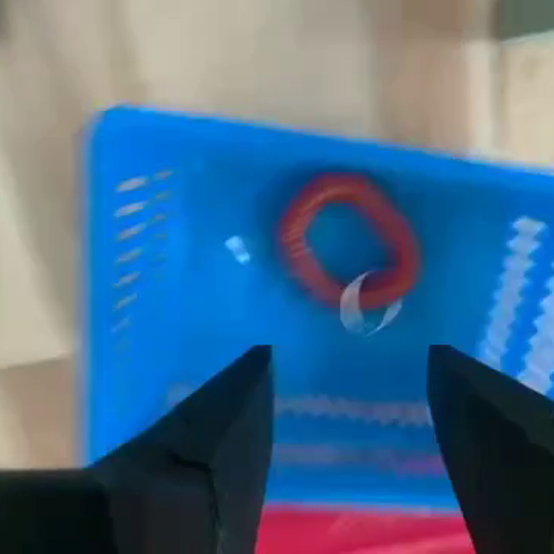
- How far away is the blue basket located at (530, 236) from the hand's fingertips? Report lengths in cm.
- ~10.5 cm.
